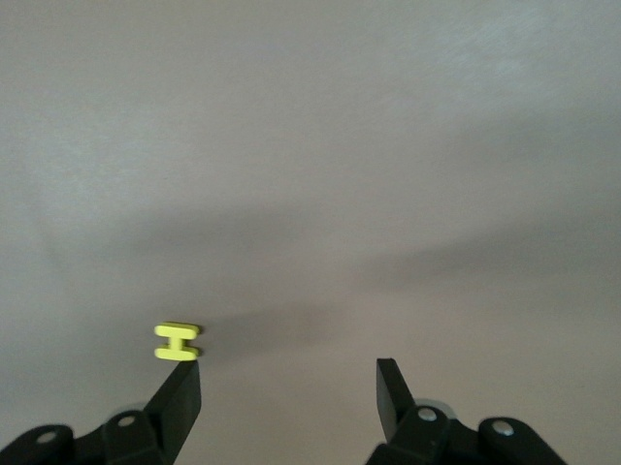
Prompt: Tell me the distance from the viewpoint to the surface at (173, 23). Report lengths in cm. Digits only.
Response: 25.1

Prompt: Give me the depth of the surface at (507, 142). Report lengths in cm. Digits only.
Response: 25.9

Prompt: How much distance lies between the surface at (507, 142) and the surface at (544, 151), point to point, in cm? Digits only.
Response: 2.7

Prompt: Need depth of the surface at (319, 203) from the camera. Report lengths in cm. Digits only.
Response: 27.4

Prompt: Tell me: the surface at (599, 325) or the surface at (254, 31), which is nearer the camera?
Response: surface at (254, 31)

